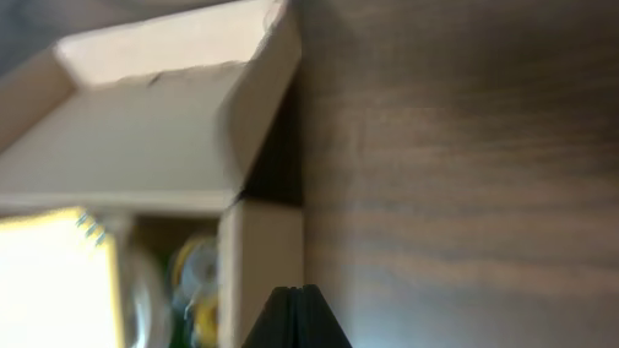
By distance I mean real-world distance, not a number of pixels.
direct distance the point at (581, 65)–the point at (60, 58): 34.8 cm
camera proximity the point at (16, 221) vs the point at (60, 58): the point at (16, 221)
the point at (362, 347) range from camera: 23.8 cm
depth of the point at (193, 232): 26.8 cm
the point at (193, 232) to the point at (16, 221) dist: 10.0 cm
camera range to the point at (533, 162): 22.2 cm
